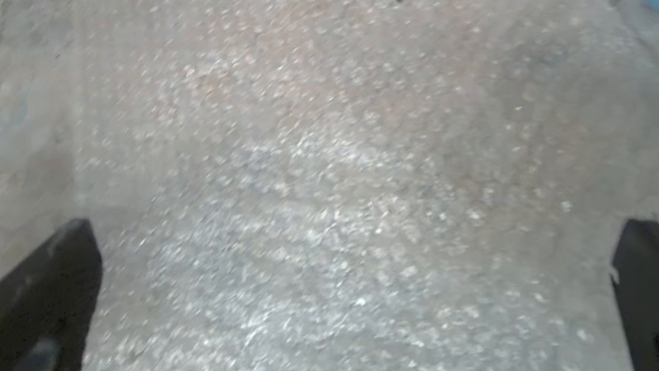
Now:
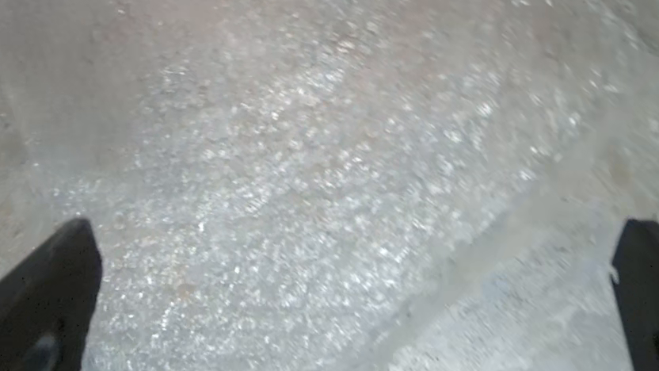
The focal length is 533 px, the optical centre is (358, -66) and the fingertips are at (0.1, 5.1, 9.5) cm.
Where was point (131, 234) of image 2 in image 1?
[163, 315]
